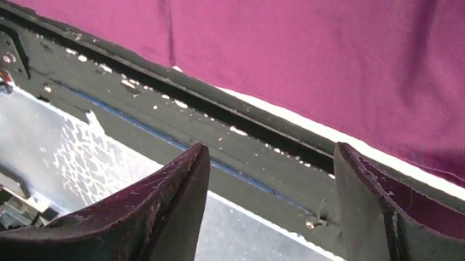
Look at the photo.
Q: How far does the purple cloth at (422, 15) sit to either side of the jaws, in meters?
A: It's 0.082m to the right.
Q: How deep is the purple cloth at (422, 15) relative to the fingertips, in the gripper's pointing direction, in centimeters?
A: Something like 8.3cm.
